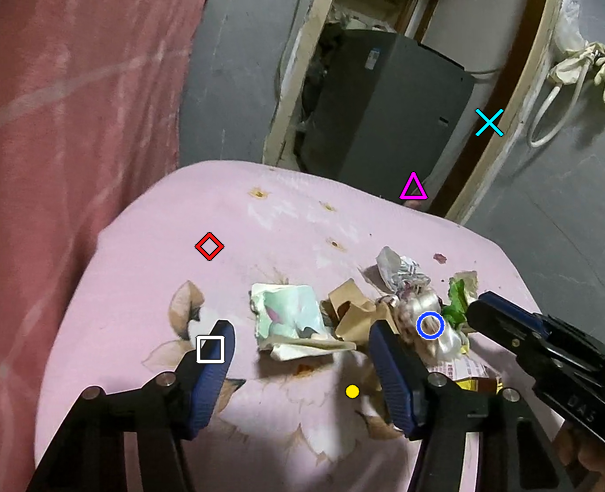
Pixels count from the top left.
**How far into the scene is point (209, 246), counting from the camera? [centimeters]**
16.4 centimetres or so.

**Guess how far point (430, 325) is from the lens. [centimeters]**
Point (430, 325) sits about 11.6 centimetres away.

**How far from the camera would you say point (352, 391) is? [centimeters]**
It's roughly 12.0 centimetres from the lens.

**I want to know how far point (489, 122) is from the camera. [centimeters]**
Somewhere near 71.5 centimetres.

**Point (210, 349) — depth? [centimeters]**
Roughly 9.1 centimetres from the viewpoint.

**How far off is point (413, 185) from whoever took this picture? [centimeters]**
The camera is 121.5 centimetres from point (413, 185).

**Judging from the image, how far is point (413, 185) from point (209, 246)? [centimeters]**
~124.2 centimetres

